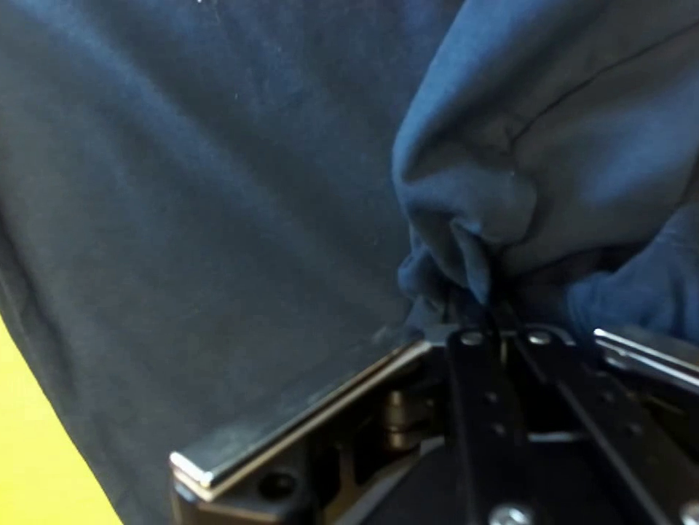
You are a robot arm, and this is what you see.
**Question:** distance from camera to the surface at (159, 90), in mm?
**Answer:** 170 millimeters

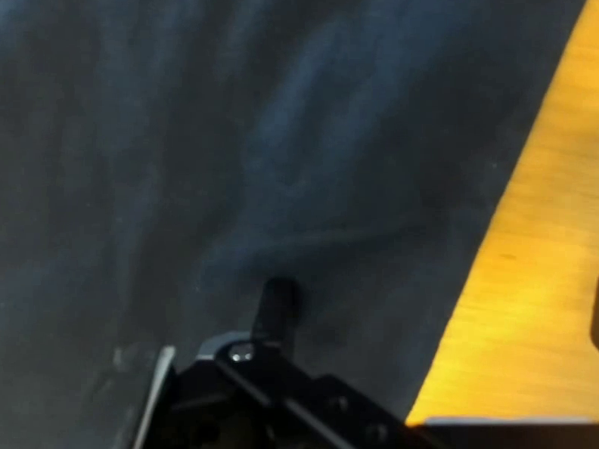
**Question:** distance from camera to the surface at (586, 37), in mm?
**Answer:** 148 millimeters

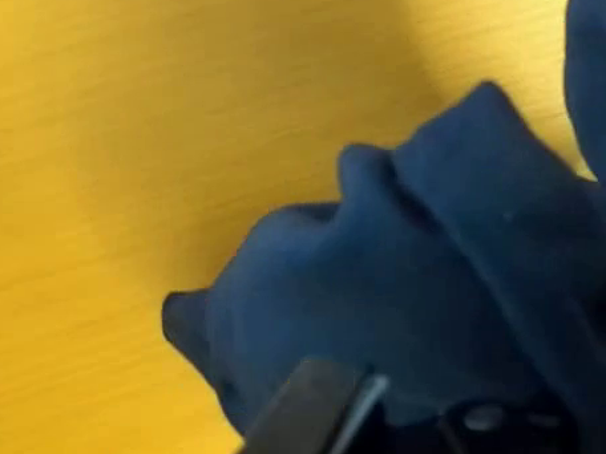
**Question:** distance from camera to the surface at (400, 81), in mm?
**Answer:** 414 millimeters

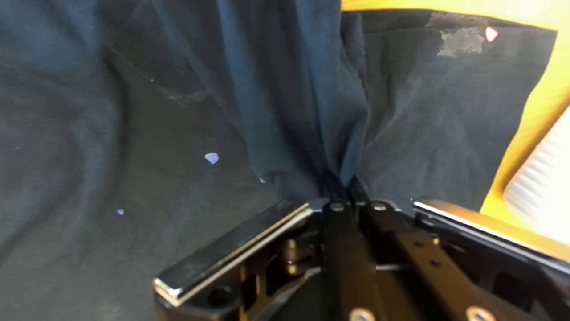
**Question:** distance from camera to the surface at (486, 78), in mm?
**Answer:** 199 millimeters

